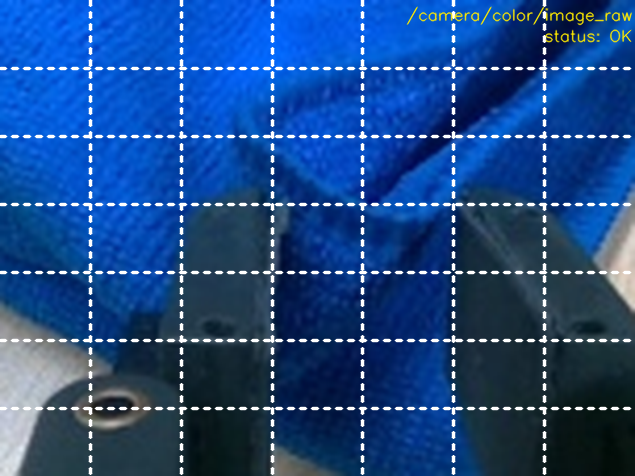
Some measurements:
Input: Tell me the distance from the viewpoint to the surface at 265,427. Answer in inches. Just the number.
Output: 3.0
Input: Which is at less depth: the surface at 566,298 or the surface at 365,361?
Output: surface at 566,298
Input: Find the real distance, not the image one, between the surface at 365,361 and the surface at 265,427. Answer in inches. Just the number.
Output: 1.8
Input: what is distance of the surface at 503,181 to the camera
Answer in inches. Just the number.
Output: 5.4
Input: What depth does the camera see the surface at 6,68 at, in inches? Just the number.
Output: 5.5
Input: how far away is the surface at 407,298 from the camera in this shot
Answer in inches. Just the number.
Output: 4.9
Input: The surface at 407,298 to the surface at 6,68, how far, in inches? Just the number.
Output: 2.9
